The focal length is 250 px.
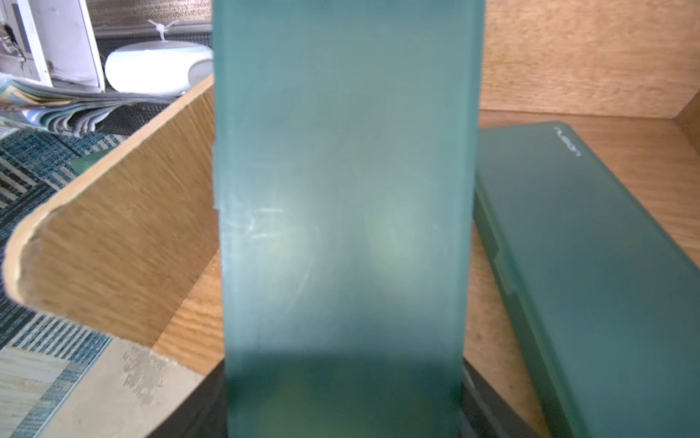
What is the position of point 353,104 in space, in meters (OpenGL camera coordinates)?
(0.002, 0.027, -0.062)

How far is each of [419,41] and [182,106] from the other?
13.0cm

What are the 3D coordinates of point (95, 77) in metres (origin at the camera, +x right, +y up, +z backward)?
(-0.260, 0.135, -0.254)

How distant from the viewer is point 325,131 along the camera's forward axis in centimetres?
6.2

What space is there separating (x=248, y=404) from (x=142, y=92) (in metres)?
0.299

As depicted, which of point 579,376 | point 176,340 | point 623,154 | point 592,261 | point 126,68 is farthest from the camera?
point 126,68

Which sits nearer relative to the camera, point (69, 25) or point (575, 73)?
point (575, 73)

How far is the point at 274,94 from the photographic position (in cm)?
6.1

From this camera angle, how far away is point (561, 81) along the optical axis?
0.194 m

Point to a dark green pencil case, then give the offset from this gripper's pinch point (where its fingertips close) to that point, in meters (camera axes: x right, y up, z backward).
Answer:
[341, 189], offset (-0.002, 0.057, 0.032)

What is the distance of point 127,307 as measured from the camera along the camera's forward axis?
12.2 cm

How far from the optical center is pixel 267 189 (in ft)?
0.207

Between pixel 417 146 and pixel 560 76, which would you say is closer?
pixel 417 146

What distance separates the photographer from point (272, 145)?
6.2 cm

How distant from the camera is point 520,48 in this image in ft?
0.619

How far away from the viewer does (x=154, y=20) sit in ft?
1.088

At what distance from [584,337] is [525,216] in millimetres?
55

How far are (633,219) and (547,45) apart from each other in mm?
136
